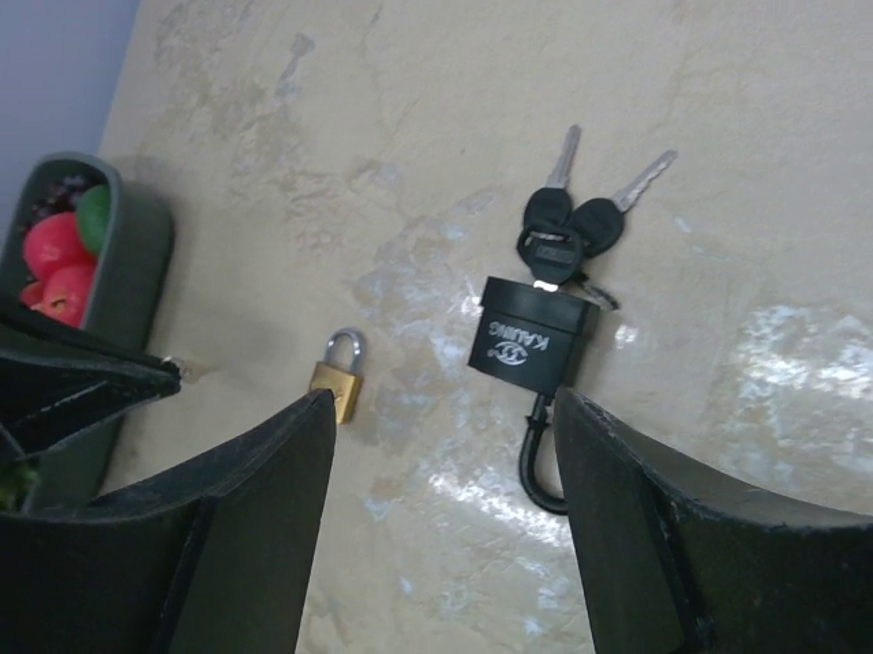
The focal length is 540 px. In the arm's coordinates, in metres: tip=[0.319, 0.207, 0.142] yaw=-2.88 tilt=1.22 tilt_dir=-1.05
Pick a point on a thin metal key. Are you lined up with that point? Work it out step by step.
Thin metal key: at (598, 218)
Where the gripper would land if lowered vertically: (602, 432)
Gap right in the picture: about 0.010 m
Gap up in the picture: about 0.102 m
Picture right, in the arm's axes = (cos(yaw), sin(yaw)) = (cos(-2.88), sin(-2.88)) = (-0.966, -0.259)
Picture up, in the arm's axes = (-sin(yaw), cos(yaw)) = (0.259, -0.966)
Move = gap right * picture right + gap up * picture up = 0.010 * (-0.966, -0.259) + 0.102 * (0.259, -0.966) = (0.017, -0.101) m
Goal = tip + move = (0.319, 0.207) + (0.017, -0.101) = (0.336, 0.106) m
Distance to move = sqrt(0.017^2 + (-0.101)^2) = 0.102 m
Lined up (within 0.02 m)? 0.102 >= 0.02, so no
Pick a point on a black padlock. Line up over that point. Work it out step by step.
Black padlock: at (535, 333)
Where the gripper would land if lowered vertically: (602, 432)
Gap right in the picture: about -0.018 m
Gap up in the picture: about 0.044 m
Picture right, in the arm's axes = (cos(yaw), sin(yaw)) = (cos(-2.88), sin(-2.88)) = (-0.966, -0.259)
Picture up, in the arm's axes = (-sin(yaw), cos(yaw)) = (0.259, -0.966)
Move = gap right * picture right + gap up * picture up = -0.018 * (-0.966, -0.259) + 0.044 * (0.259, -0.966) = (0.029, -0.038) m
Goal = tip + move = (0.319, 0.207) + (0.029, -0.038) = (0.348, 0.169) m
Distance to move = sqrt(0.029^2 + (-0.038)^2) = 0.048 m
Lined up already (within 0.02 m)? 0.048 >= 0.02, so no
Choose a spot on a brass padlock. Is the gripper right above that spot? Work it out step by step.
Brass padlock: at (332, 378)
Where the gripper would land if lowered vertically: (602, 432)
Gap right in the picture: about -0.166 m
Gap up in the picture: about 0.040 m
Picture right, in the arm's axes = (cos(yaw), sin(yaw)) = (cos(-2.88), sin(-2.88)) = (-0.966, -0.259)
Picture up, in the arm's axes = (-sin(yaw), cos(yaw)) = (0.259, -0.966)
Move = gap right * picture right + gap up * picture up = -0.166 * (-0.966, -0.259) + 0.040 * (0.259, -0.966) = (0.171, 0.004) m
Goal = tip + move = (0.319, 0.207) + (0.171, 0.004) = (0.490, 0.211) m
Distance to move = sqrt(0.171^2 + 0.004^2) = 0.171 m
Lined up (within 0.02 m)? 0.171 >= 0.02, so no
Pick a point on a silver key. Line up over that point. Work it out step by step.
Silver key: at (625, 198)
Where the gripper would land if lowered vertically: (602, 432)
Gap right in the picture: about 0.023 m
Gap up in the picture: about 0.112 m
Picture right, in the arm's axes = (cos(yaw), sin(yaw)) = (cos(-2.88), sin(-2.88)) = (-0.966, -0.259)
Picture up, in the arm's axes = (-sin(yaw), cos(yaw)) = (0.259, -0.966)
Move = gap right * picture right + gap up * picture up = 0.023 * (-0.966, -0.259) + 0.112 * (0.259, -0.966) = (0.007, -0.114) m
Goal = tip + move = (0.319, 0.207) + (0.007, -0.114) = (0.326, 0.093) m
Distance to move = sqrt(0.007^2 + (-0.114)^2) = 0.114 m
Lined up already (within 0.02 m)? 0.114 >= 0.02, so no
